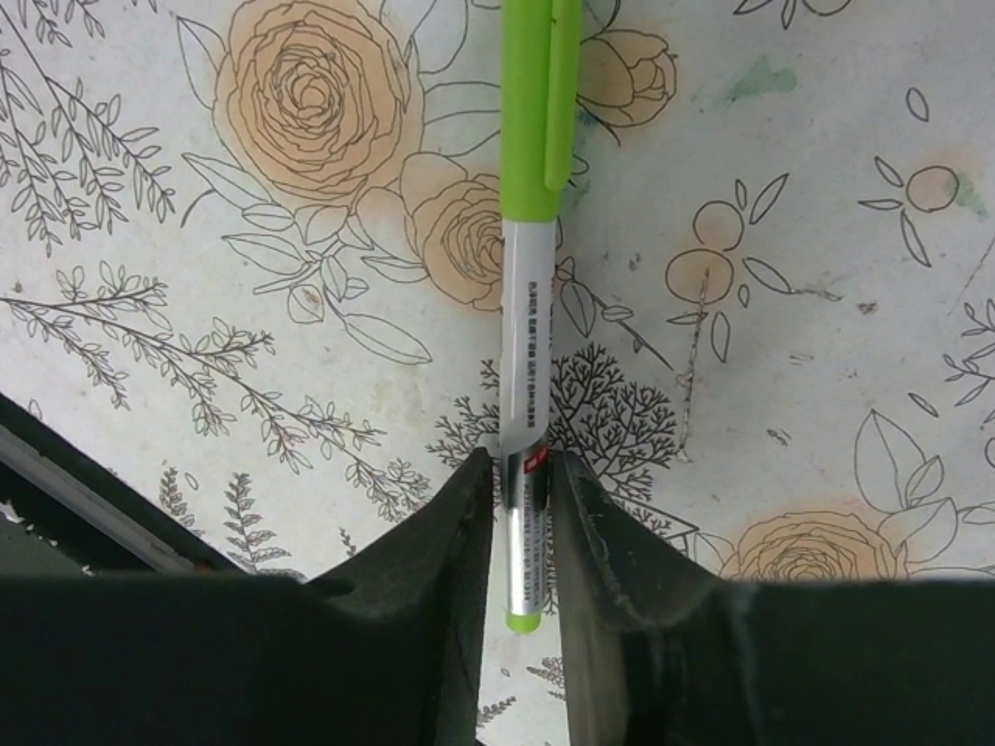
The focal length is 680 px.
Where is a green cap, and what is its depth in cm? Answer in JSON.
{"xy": [534, 177], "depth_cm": 11.5}
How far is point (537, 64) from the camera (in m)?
0.106
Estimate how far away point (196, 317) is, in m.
0.150
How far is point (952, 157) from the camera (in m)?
0.114
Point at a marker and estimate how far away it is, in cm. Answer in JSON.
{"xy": [543, 70], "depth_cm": 10.7}
